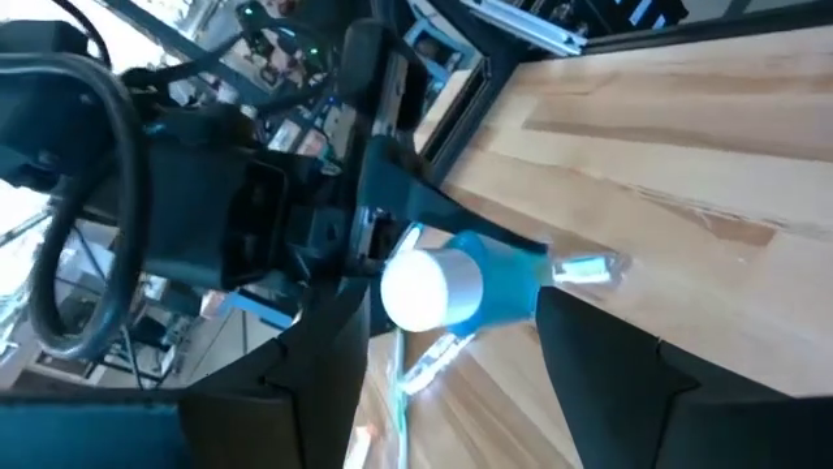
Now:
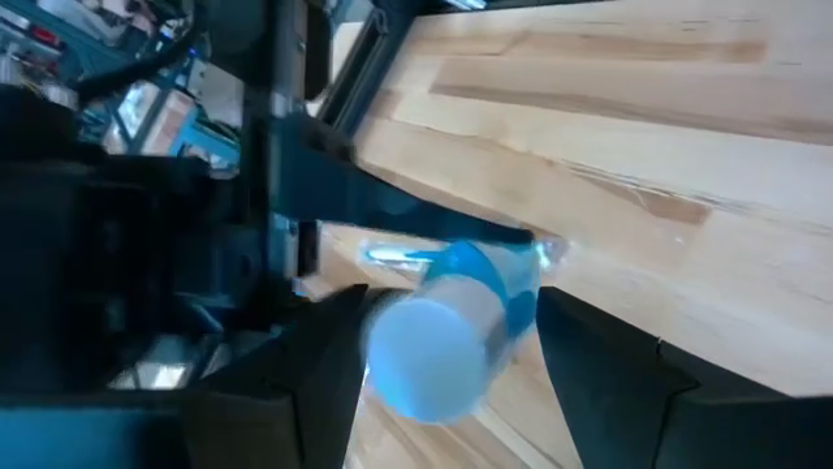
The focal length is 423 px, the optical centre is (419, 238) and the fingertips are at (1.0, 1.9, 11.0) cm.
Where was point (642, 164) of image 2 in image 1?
[712, 190]
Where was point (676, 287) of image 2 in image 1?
[735, 304]
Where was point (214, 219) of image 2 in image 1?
[319, 199]
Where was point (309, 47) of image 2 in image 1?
[405, 91]
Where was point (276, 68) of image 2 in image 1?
[380, 104]
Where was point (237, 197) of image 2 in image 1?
[336, 187]
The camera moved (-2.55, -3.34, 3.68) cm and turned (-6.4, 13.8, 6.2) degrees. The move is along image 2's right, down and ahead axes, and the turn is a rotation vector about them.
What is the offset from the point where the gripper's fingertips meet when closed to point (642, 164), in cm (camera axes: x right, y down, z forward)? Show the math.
Match in image 1: (712, 190)
Lens distortion: small
Without the rotation = (712, 190) rotated by (6.4, -13.8, -6.2) degrees = (577, 127)
Parallax in x = 577 - 642 = -65 px
Pixels from centre = 577 - 419 = 158 px
Depth = (focal length * move right - pixels from centre * move ahead) / parallax = (423 * (-2.55) - 158 * 3.68) / (-65) = (-1078.65 - 581.44) / (-65) = -1660.09 / (-65) = 25.5 cm
Right of the camera: about 13.6 cm
Down from the camera: about -4.5 cm
From the fingertips = (right, down, depth) - fingertips = (13.6, -4.5, 25.5) - (1.0, 1.9, 11.0) = (12.6, -6.4, 14.5) cm
Would the fingertips close on that exact spot? no
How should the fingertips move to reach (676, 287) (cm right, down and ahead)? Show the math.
Match in image 1: (735, 304)
Lens distortion: small
Without the rotation = (735, 304) rotated by (6.4, -13.8, -6.2) degrees = (599, 226)
Parallax in x = 599 - 676 = -77 px
Pixels from centre = 599 - 419 = 180 px
Depth = (focal length * move right - pixels from centre * move ahead) / parallax = (423 * (-2.55) - 180 * 3.68) / (-77) = (-1078.65 - 662.4) / (-77) = -1741.05 / (-77) = 22.6 cm
Right of the camera: about 13.9 cm
Down from the camera: about 2.6 cm
From the fingertips = (right, down, depth) - fingertips = (13.9, 2.6, 22.6) - (1.0, 1.9, 11.0) = (12.9, 0.7, 11.6) cm
Would the fingertips close on that exact spot? no
